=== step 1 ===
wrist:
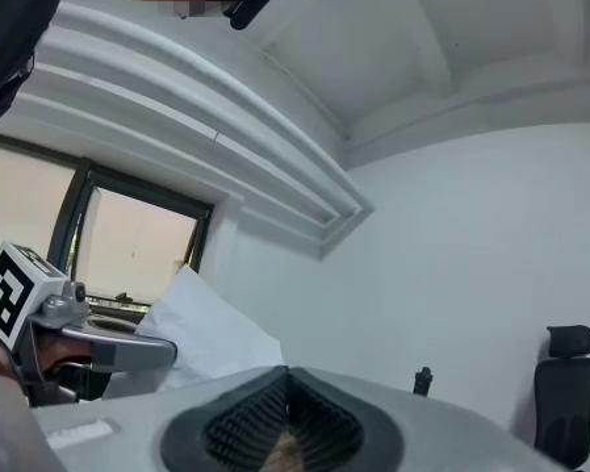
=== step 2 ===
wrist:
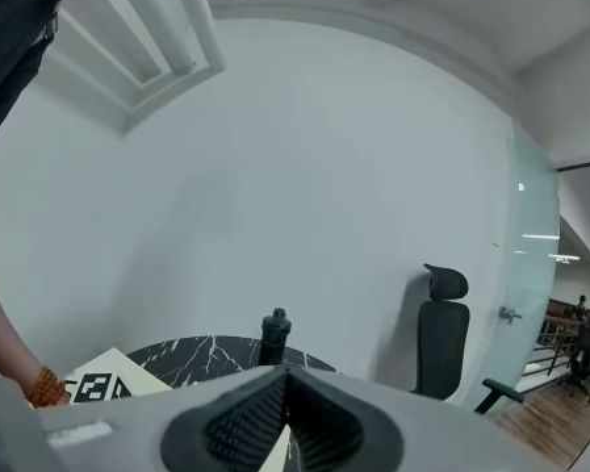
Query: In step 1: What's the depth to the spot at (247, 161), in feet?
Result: 4.4
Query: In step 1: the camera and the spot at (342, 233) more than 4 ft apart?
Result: yes
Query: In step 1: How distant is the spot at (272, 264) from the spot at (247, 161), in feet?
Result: 2.6
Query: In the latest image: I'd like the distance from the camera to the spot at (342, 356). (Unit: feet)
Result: 3.1
